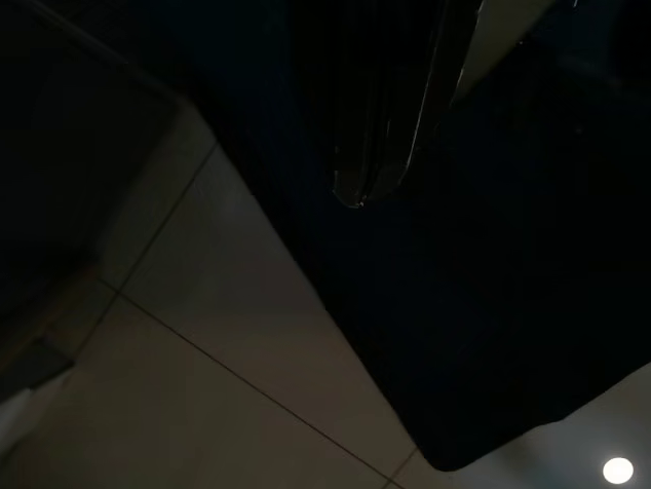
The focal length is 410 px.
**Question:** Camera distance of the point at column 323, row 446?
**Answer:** about 786 millimetres

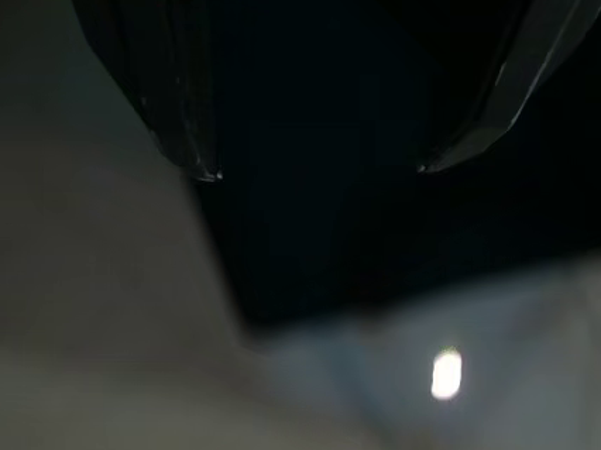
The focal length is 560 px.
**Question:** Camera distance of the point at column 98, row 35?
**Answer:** about 73 millimetres

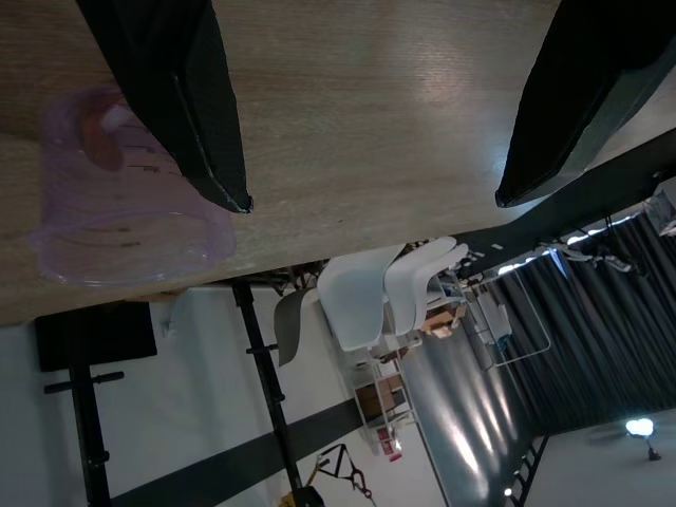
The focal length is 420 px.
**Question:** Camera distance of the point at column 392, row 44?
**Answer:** about 314 millimetres

